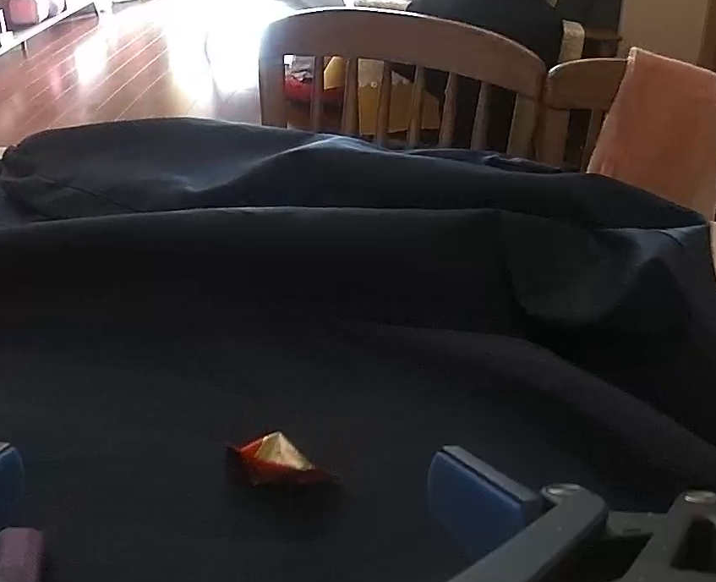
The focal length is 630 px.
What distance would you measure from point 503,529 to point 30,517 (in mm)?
243

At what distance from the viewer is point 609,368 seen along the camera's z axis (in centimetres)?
32.4

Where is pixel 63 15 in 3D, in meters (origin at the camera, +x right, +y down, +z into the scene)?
(-1.762, -1.757, 3.374)

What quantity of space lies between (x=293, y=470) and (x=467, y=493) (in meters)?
0.175

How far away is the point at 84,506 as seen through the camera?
0.862ft

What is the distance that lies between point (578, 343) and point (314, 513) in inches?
6.77

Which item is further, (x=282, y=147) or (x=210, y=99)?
(x=210, y=99)

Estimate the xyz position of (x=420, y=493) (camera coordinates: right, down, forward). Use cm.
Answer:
(3.2, 9.4, 28.6)

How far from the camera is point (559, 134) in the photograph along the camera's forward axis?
863 mm

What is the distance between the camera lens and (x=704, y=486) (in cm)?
24.9

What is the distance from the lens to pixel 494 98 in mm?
953

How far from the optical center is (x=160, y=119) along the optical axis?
475mm

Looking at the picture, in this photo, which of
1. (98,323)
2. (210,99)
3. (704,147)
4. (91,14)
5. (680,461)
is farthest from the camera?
(91,14)

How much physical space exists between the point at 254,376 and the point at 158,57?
328.1 cm

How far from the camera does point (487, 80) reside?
88.5cm

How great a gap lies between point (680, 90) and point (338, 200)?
0.659m

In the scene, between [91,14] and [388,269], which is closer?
[388,269]

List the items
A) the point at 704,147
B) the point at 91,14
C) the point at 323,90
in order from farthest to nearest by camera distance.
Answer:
1. the point at 91,14
2. the point at 323,90
3. the point at 704,147

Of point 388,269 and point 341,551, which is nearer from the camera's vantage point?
point 341,551

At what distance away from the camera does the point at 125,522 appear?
0.259 m

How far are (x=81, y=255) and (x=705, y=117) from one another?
0.840 m

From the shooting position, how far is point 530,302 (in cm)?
35.7

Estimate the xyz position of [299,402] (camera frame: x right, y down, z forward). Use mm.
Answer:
(-30, 58, 325)
